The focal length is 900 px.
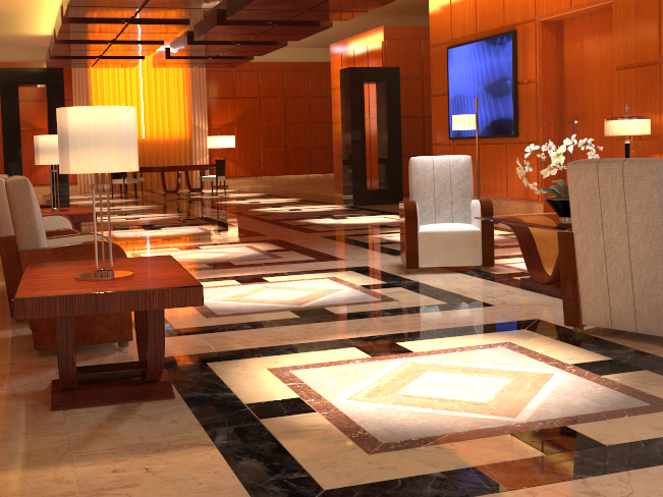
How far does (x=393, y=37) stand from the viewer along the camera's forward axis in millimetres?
18297

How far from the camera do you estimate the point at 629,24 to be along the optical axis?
9.99 meters

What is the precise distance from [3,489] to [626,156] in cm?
775

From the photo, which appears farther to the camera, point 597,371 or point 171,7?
point 171,7

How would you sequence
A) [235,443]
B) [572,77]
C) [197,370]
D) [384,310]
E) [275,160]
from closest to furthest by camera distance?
[235,443]
[197,370]
[384,310]
[572,77]
[275,160]

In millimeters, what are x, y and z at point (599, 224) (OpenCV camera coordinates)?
(1405, -127, 4760)

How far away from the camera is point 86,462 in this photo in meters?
3.16

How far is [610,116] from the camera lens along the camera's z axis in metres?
11.0

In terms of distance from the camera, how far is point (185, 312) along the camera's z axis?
6048mm

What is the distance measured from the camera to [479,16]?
13.1 meters

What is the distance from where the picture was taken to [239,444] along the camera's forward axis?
3.31 meters

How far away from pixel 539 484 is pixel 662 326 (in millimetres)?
2070

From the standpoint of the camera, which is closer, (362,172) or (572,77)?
(572,77)

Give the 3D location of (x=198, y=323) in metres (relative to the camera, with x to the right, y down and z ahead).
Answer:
(-0.83, 0.47, 5.64)

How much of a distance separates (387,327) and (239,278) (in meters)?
2.47

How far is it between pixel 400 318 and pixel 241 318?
1011 millimetres

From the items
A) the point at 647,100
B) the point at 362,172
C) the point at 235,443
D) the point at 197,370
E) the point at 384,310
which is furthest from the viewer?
the point at 362,172

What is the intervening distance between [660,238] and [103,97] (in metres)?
23.1

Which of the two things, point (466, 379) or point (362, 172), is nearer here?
point (466, 379)

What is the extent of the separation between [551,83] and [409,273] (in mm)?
5407

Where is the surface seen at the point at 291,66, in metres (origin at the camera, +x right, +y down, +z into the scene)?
(-1.22, -5.60, 27.55)

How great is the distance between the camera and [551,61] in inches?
466

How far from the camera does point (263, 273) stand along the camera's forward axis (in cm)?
782
